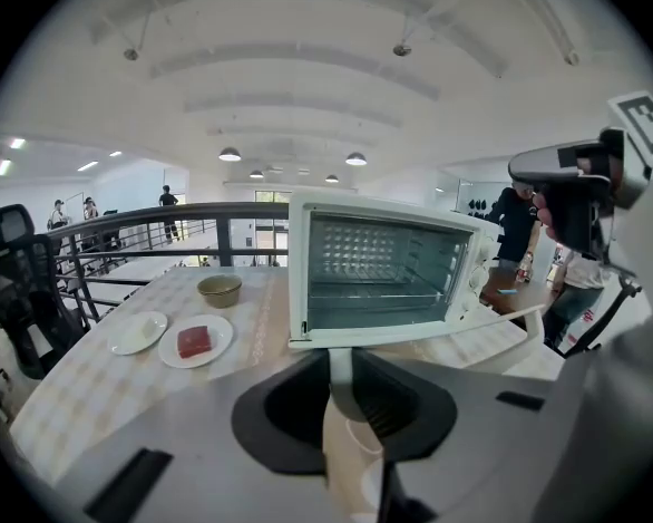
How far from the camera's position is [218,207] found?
665mm

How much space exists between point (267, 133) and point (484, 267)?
5598 mm

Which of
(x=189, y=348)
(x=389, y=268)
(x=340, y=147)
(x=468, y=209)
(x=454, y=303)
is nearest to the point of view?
(x=189, y=348)

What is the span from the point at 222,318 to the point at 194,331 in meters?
0.073

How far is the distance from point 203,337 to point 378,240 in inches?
19.65

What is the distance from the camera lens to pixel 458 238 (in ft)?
0.968

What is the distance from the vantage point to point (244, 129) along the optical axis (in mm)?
3700

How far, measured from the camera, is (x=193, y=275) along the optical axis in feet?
1.754

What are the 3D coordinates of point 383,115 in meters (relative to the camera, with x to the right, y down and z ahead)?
(1.320, -3.497, 3.116)

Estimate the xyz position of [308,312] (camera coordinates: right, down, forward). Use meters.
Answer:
(-0.032, 0.089, 0.284)

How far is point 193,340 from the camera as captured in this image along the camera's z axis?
24.3 centimetres

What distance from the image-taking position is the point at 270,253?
801 millimetres

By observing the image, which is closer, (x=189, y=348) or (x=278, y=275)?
(x=189, y=348)

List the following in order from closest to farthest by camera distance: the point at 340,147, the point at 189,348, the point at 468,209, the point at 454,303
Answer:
the point at 189,348 → the point at 454,303 → the point at 468,209 → the point at 340,147

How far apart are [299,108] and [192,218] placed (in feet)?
13.463

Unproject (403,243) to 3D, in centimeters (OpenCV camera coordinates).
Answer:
(24.5, -5.7, 49.8)

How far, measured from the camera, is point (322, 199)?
0.692 feet

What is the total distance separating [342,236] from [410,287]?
264 mm

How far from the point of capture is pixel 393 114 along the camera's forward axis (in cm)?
299.8

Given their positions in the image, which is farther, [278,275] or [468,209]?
[468,209]

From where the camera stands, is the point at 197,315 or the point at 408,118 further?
the point at 408,118

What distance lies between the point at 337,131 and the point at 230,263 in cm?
484.5

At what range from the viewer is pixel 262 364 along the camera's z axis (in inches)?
9.67
